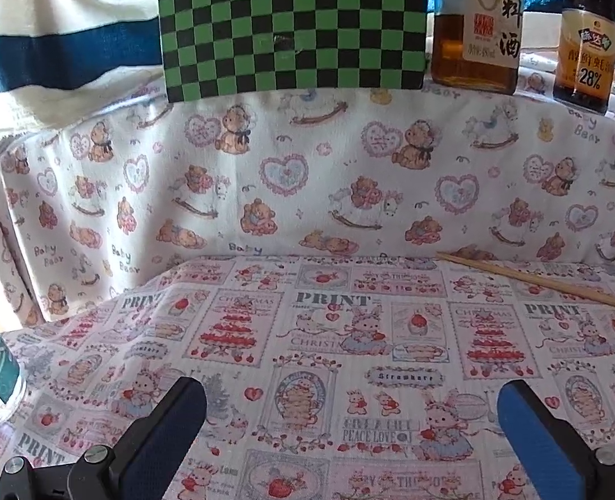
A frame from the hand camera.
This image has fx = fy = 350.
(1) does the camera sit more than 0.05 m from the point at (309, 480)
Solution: yes
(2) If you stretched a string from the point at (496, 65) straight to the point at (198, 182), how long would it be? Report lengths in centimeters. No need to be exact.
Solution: 25
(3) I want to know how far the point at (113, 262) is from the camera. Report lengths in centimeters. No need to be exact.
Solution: 32
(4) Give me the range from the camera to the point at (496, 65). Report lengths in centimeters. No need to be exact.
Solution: 21
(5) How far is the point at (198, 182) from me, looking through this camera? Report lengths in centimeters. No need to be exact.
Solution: 27
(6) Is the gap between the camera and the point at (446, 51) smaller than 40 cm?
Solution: yes
